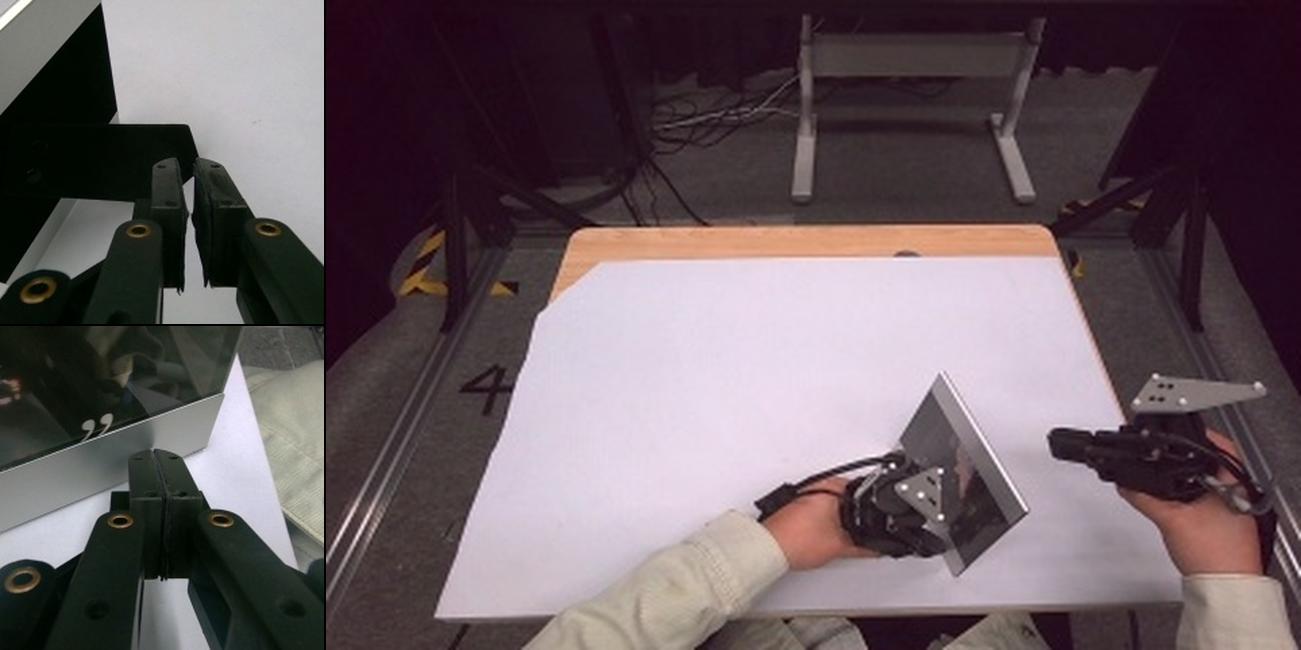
[request] Which is the more distant of the spot at pixel (x=250, y=469) and the spot at pixel (x=20, y=519)?
[reply] spot at pixel (x=250, y=469)
[request] Not the pixel distance, the real one: how far is the spot at pixel (x=195, y=429) from the spot at pixel (x=258, y=626)? (Unit: cm) Leave out the unit.
[reply] 7.0
[request] Determine whether the spot at pixel (x=195, y=429) or the spot at pixel (x=128, y=515) is closer to the camera.
[reply] spot at pixel (x=128, y=515)
[request] From where this photo was taken, how far away is the spot at pixel (x=130, y=448)? (Unit: cm) Leave out the unit.
[reply] 9.4
[request] is the camera less than 7 cm away from the spot at pixel (x=258, y=626)
[reply] yes
[request] Compute the depth of the spot at pixel (x=16, y=525) in camera coordinates. (Unit: cm) Leave out the unit.
[reply] 9.9
